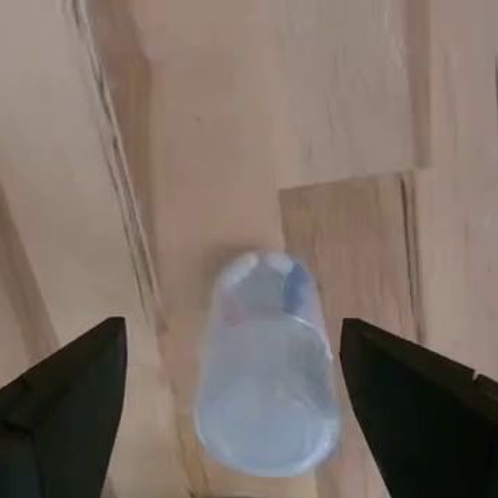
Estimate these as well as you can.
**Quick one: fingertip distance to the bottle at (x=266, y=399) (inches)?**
The gap is 0.7 in.

